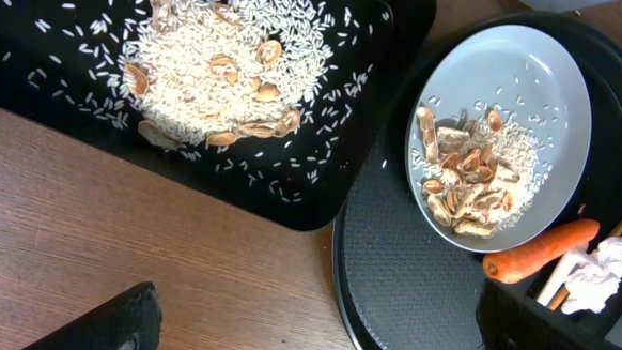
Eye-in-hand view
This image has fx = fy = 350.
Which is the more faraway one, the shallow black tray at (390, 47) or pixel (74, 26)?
the shallow black tray at (390, 47)
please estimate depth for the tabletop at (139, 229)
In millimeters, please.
241 mm
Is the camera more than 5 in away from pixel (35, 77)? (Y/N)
Y
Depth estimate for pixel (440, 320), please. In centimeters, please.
31.6 cm
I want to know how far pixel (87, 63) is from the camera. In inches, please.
8.4 in
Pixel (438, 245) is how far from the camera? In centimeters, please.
30.2 cm
